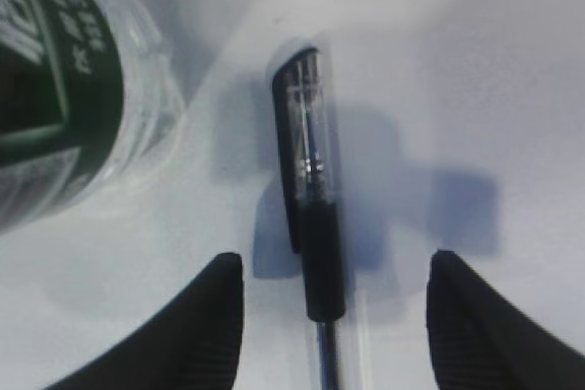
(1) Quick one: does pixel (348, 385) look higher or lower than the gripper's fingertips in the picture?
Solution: Lower.
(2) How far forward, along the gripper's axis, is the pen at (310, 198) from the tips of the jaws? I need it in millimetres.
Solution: About 9 millimetres.
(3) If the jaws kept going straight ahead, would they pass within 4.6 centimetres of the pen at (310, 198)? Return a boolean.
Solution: true
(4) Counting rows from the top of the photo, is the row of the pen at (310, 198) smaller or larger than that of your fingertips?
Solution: Smaller.
